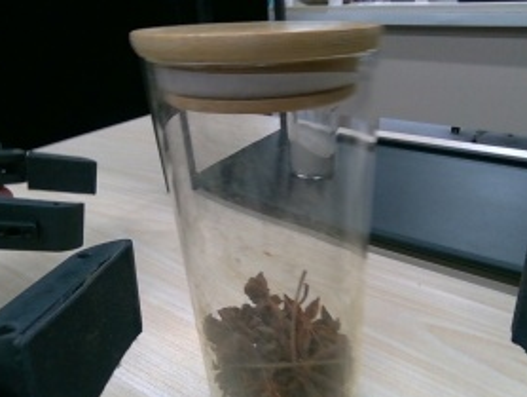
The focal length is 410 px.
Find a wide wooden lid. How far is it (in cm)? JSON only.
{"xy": [237, 42], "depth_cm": 8.7}
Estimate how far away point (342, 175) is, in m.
0.114
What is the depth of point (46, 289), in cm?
7.0
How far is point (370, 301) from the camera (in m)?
0.248
